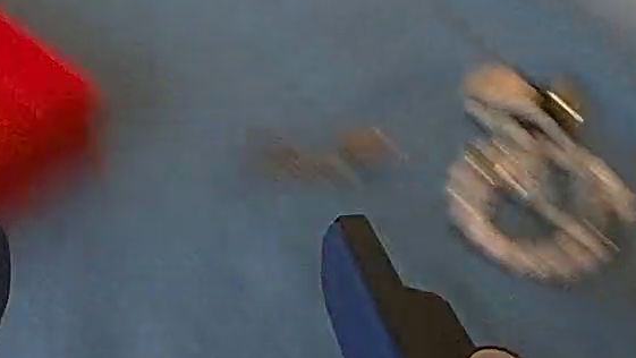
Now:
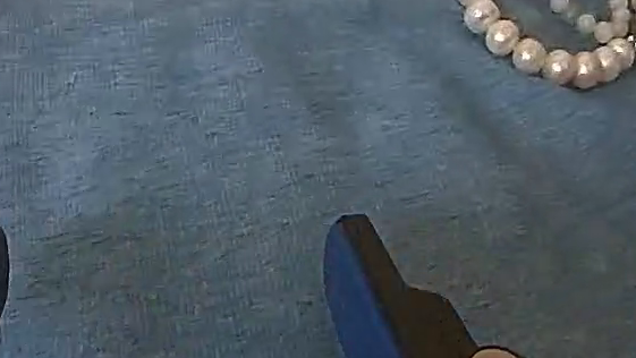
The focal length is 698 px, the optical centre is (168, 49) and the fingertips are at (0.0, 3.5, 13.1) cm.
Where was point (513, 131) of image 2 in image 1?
[500, 325]
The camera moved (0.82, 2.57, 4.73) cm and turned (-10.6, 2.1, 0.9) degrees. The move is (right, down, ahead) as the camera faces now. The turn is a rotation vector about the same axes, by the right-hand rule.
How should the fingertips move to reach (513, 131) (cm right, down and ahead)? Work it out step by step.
Same point in image 1: (500, 325)
Lens distortion: too large to triangulate
Estimated depth: about 15.5 cm
Right of the camera: about 8.4 cm
Down from the camera: about 2.0 cm
Offset = (right, down, depth) - fingertips = (8.4, 2.0, 15.5) - (0.0, 3.5, 13.1) = (8.4, -1.5, 2.4) cm
If I closed now, would that point be between the fingertips? no
